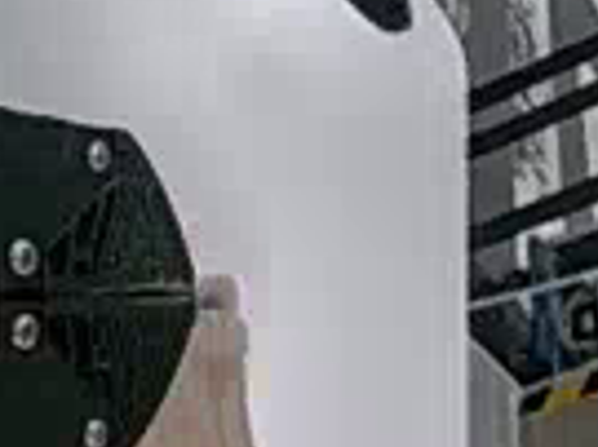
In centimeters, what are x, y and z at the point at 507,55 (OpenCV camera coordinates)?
(81.7, -66.1, 373.4)

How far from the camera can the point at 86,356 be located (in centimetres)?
19.0

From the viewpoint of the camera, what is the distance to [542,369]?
253.6cm

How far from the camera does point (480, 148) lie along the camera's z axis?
2386 mm

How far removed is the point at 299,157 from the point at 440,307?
14.1cm

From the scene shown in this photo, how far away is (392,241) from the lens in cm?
58.8

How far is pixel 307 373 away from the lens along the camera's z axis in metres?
0.47

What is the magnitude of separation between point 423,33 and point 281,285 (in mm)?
339

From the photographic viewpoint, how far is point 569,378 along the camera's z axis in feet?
7.95

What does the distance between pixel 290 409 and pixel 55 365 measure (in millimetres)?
277

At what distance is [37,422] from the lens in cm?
18.0

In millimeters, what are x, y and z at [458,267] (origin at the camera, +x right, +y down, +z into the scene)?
(108, 30, 641)

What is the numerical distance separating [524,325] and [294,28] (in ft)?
7.26

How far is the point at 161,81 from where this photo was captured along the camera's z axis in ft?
1.53

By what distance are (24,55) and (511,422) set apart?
2144 millimetres

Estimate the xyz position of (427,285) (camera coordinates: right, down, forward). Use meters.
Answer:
(0.081, 0.039, 0.600)

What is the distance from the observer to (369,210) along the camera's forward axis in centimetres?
57.9

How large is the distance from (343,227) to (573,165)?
3.62m
